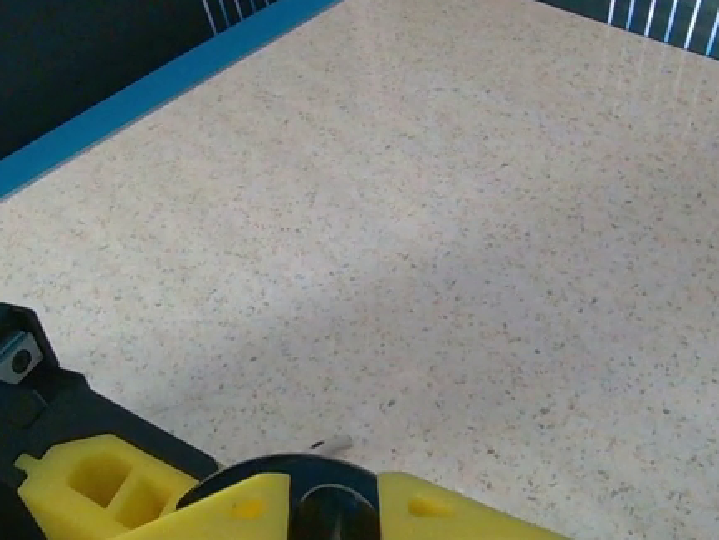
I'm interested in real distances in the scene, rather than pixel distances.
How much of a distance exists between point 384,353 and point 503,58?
0.326 m

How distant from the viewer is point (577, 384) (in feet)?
1.232

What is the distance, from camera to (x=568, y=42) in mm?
594

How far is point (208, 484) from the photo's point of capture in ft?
0.346

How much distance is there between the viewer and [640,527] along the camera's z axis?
0.321m

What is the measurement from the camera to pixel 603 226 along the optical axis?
448mm

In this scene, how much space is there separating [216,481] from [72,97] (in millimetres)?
643

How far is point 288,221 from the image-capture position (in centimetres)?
49.5

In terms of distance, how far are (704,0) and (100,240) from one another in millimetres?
521

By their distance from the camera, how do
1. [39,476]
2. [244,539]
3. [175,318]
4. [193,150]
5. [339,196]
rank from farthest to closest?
[193,150], [339,196], [175,318], [39,476], [244,539]

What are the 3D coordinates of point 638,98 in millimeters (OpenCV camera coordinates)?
(223, -137, 530)

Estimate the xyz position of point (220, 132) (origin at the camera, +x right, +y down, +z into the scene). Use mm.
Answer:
(-127, -125, 585)

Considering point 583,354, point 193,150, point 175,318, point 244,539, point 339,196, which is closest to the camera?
point 244,539

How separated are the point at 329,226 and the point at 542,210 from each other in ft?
0.501

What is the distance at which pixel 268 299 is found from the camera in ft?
1.469

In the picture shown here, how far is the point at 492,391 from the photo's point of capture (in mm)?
379

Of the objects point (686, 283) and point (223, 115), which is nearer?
point (686, 283)

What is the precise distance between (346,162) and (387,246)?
0.336 ft

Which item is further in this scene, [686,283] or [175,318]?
[175,318]

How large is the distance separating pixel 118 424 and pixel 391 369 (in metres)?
0.274

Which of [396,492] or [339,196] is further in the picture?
[339,196]

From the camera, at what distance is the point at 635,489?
33.3 centimetres

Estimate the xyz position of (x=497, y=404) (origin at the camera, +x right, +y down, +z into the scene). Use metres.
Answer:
(0.078, 0.076, 0.373)
